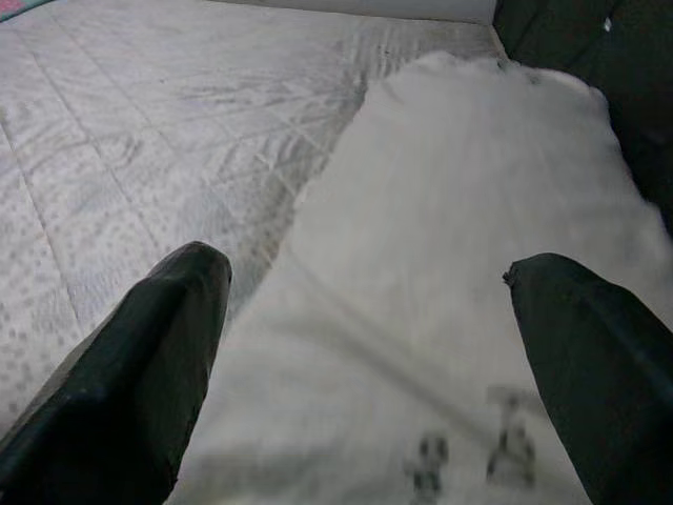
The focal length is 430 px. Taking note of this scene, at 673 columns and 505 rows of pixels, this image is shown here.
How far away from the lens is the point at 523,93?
45.7 cm

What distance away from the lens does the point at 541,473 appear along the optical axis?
0.206m

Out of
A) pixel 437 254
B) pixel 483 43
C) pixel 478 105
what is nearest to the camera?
pixel 437 254

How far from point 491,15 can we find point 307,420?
4.216 ft

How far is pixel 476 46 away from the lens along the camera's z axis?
104.5 centimetres

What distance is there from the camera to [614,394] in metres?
0.067

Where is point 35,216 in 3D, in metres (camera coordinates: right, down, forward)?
(-0.366, -0.041, 0.514)

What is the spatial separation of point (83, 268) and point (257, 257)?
0.598ft

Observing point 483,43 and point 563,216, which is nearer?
point 563,216

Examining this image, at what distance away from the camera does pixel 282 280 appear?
1.008 ft

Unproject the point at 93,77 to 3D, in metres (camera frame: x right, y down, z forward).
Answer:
(-0.477, -0.335, 0.826)

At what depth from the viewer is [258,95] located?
2.632ft

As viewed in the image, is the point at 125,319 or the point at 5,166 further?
the point at 5,166

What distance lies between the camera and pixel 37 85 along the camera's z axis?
2.583ft

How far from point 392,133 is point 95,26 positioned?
3.339 ft

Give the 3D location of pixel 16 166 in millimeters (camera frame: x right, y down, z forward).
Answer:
(-446, -115, 590)

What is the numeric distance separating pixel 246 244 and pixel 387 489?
33.0 cm

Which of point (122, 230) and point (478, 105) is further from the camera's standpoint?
point (122, 230)

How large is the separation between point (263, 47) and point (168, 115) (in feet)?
1.239

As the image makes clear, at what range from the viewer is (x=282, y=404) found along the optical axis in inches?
10.05

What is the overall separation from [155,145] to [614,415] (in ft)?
2.262

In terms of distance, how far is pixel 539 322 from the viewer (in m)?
0.091

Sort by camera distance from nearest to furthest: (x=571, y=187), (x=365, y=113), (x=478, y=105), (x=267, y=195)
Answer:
1. (x=571, y=187)
2. (x=478, y=105)
3. (x=365, y=113)
4. (x=267, y=195)
